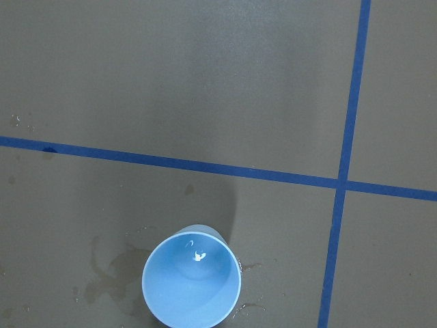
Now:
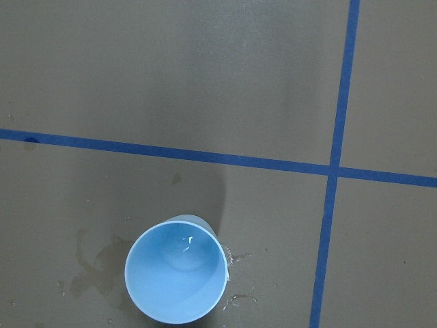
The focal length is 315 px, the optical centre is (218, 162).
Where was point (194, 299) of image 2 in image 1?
[207, 308]
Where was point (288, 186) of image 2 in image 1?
[297, 199]
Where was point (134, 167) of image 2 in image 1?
[149, 177]
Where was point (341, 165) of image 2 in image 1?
[349, 179]
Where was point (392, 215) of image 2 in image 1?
[398, 228]
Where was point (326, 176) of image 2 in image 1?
[334, 189]
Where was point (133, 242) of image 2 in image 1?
[146, 250]
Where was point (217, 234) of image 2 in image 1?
[228, 244]
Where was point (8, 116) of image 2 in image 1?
[28, 127]
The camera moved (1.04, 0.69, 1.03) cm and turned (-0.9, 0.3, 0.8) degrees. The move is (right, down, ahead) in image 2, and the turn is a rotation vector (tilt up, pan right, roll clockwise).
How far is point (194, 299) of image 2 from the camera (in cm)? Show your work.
Match in image 1: (207, 308)
Lens distortion: small
With the camera's turn undone = (207, 308) rotated by (0.9, -0.3, -0.8) degrees = (207, 302)
Disparity in x = 207 - 194 = 13 px
Pixels from centre = 207 - 218 = -11 px
Depth = (focal length * move right - pixels from centre * move ahead) / disparity = (315 * 1.04 - (-11) * 1.03) / 13 = (327.6 - (-11.33)) / 13 = 338.93 / 13 = 26.1 cm
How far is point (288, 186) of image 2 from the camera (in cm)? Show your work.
Match in image 1: (297, 199)
Lens distortion: small
With the camera's turn undone = (297, 199) rotated by (0.9, -0.3, -0.8) degrees = (296, 193)
Disparity in x = 296 - 288 = 8 px, too small to triangulate
Depth ~ 31.5 cm
